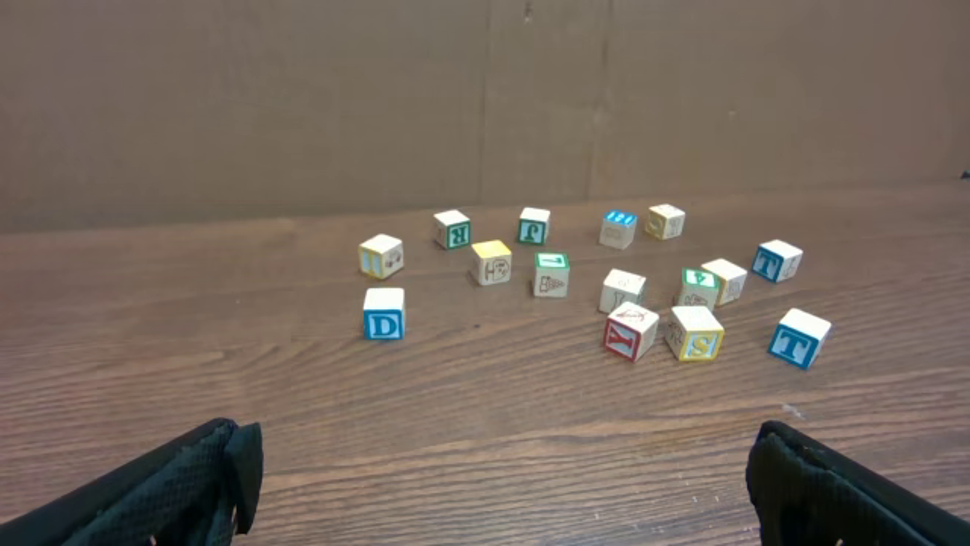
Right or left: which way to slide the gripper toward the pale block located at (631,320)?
right
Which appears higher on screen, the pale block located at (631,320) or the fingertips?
the pale block located at (631,320)
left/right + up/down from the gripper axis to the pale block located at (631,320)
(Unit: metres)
0.109 m to the right, 0.123 m down
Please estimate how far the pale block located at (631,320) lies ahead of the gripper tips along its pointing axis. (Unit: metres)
0.248 m
